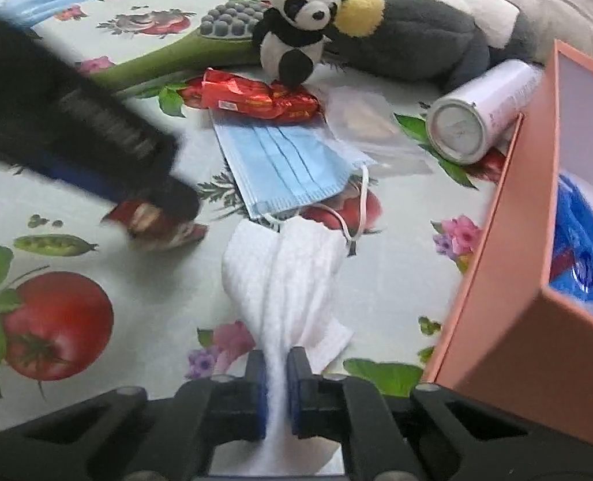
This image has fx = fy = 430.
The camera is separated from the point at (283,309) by 156mm.
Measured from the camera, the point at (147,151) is 111mm away.
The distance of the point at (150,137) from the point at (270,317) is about 77mm.
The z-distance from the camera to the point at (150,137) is 110mm.
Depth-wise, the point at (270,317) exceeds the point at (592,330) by 61mm.
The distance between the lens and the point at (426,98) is 414mm.
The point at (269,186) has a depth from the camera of 285mm.
